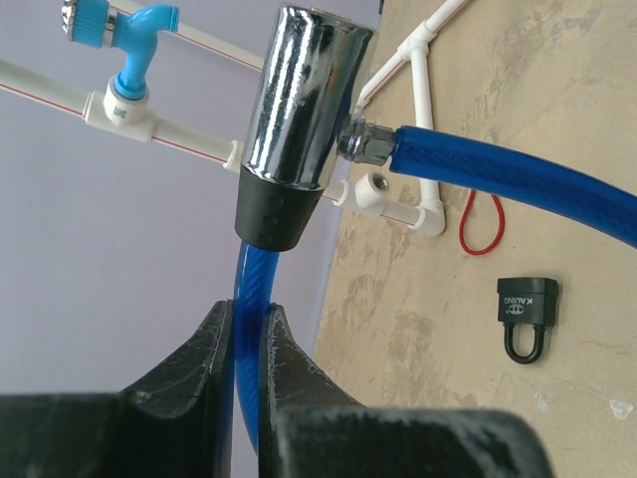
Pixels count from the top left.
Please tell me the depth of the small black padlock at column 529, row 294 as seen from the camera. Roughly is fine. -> It's roughly 43 centimetres from the lens.
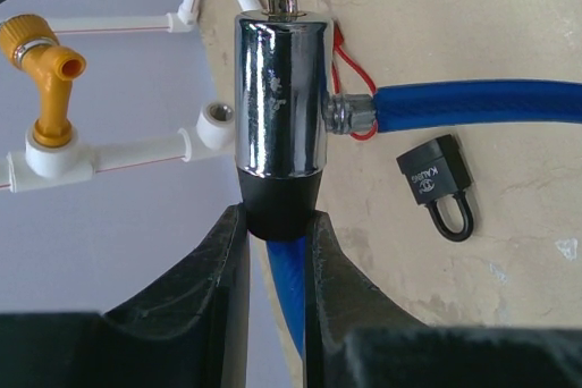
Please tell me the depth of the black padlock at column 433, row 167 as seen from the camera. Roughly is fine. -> It's roughly 41 centimetres from the lens.
